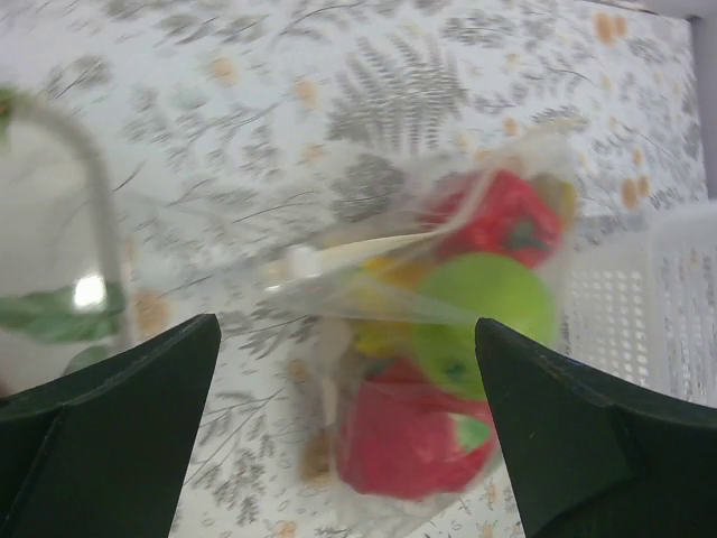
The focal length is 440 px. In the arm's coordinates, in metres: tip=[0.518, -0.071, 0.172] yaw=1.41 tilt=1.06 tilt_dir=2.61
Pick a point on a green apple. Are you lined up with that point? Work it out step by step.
Green apple: pixel (486, 285)
Going straight down, the gripper lands at: (216, 316)
Gap right in the image: about 0.096 m
Gap up in the image: about 0.018 m
Image right, in the arm's axes = (cos(yaw), sin(yaw)) = (cos(1.41), sin(1.41)) = (0.160, 0.987)
Image up, in the arm's axes = (-sin(yaw), cos(yaw)) = (-0.987, 0.160)
Move = gap right * image right + gap up * image up = 0.096 * (0.160, 0.987) + 0.018 * (-0.987, 0.160) = (-0.002, 0.098) m
Goal = tip + move = (0.518, -0.071) + (-0.002, 0.098) = (0.516, 0.027) m
Distance to move = sqrt((-0.002)^2 + 0.098^2) = 0.098 m
Lined up (within 0.02 m)? 0.098 >= 0.02, so no
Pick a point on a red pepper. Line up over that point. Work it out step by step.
Red pepper: pixel (415, 442)
Going straight down, the gripper lands at: (216, 316)
Gap right in the image: about 0.093 m
Gap up in the image: about -0.071 m
Image right, in the arm's axes = (cos(yaw), sin(yaw)) = (cos(1.41), sin(1.41)) = (0.160, 0.987)
Image up, in the arm's axes = (-sin(yaw), cos(yaw)) = (-0.987, 0.160)
Move = gap right * image right + gap up * image up = 0.093 * (0.160, 0.987) + (-0.071) * (-0.987, 0.160) = (0.085, 0.080) m
Goal = tip + move = (0.518, -0.071) + (0.085, 0.080) = (0.603, 0.009) m
Distance to move = sqrt(0.085^2 + 0.080^2) = 0.117 m
Already lined up (within 0.02 m)? 0.117 >= 0.02, so no
